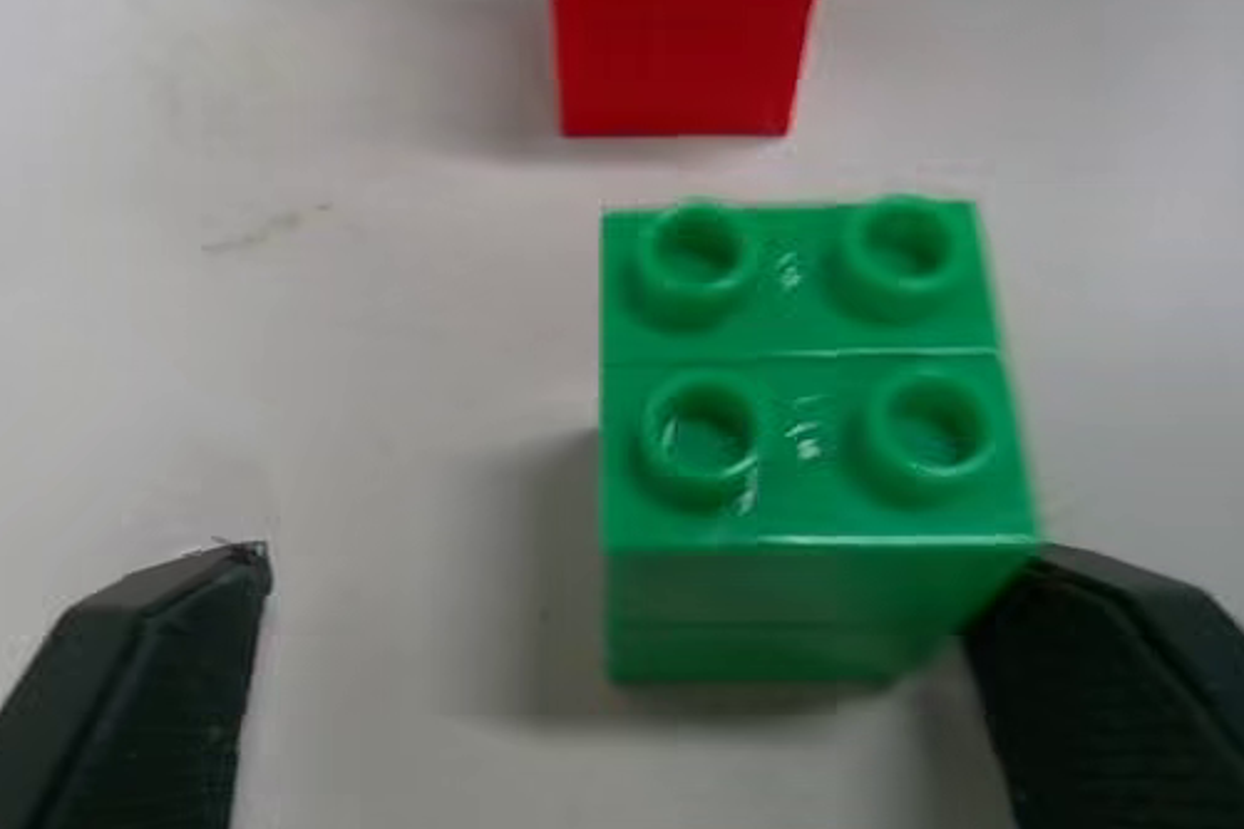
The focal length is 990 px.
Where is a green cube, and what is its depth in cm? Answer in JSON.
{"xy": [820, 497], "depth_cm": 7.4}
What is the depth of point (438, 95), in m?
0.137
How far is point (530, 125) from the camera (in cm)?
13.4
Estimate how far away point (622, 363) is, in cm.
8.1
